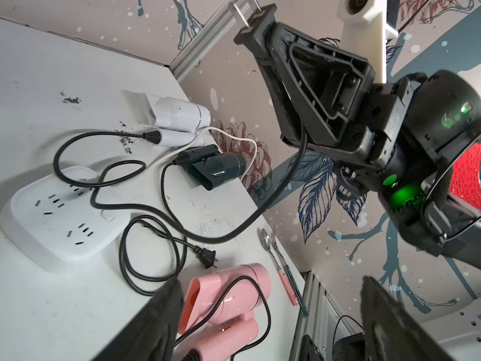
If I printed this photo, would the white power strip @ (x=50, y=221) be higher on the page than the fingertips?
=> Yes.
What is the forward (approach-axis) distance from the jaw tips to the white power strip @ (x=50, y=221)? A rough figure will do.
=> The white power strip @ (x=50, y=221): 12cm.
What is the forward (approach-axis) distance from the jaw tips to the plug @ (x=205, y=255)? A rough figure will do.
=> The plug @ (x=205, y=255): 22cm.
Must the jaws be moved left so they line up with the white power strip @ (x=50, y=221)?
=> Yes
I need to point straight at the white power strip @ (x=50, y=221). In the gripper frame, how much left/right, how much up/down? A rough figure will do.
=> Shift 22cm left and 8cm down.
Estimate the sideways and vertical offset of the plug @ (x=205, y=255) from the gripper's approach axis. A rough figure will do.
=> It's 11cm left and 24cm down.
